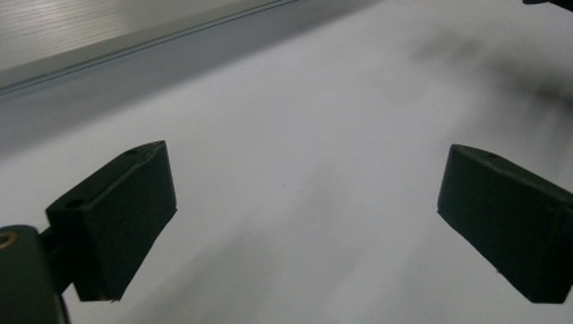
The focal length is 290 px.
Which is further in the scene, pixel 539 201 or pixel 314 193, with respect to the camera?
pixel 314 193

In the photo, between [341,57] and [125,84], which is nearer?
[125,84]

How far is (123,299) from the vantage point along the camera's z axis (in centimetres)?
11.7

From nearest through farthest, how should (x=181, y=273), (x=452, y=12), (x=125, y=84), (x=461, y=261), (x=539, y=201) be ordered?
(x=539, y=201) → (x=181, y=273) → (x=461, y=261) → (x=125, y=84) → (x=452, y=12)

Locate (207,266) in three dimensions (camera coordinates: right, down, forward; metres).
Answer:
(-0.035, 0.046, 0.130)

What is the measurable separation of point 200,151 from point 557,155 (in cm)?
26.7

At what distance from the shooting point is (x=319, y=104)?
0.684ft

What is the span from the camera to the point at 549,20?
1.315 feet

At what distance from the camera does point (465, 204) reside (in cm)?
8.6

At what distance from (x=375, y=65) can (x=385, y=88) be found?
29 millimetres

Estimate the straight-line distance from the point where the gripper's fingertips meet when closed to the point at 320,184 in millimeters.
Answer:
58

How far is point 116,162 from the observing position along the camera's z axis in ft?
0.260

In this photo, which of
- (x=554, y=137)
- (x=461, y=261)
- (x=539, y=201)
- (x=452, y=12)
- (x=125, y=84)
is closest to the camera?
(x=539, y=201)

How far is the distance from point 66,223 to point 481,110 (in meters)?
0.285

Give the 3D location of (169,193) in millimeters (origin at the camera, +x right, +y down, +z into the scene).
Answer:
(-37, 10, 92)

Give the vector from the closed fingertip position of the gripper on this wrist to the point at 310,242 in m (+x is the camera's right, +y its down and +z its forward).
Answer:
(0.002, 0.038, 0.034)

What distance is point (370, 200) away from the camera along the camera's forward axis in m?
0.168

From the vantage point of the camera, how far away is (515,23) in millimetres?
372

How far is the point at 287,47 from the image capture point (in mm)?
243

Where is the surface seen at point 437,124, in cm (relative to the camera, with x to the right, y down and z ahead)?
(11.4, -2.8, 22.1)

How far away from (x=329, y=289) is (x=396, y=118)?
13.8cm

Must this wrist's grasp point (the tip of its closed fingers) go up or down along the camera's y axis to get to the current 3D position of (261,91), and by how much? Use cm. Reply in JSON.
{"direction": "up", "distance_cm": 5.2}

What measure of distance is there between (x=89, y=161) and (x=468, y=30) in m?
0.390

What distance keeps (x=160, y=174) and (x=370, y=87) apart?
7.51 inches

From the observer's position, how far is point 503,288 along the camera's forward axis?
15.1cm

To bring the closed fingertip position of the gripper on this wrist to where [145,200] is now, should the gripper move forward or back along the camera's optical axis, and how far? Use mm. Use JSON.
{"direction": "back", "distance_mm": 32}

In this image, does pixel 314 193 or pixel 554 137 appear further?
pixel 554 137
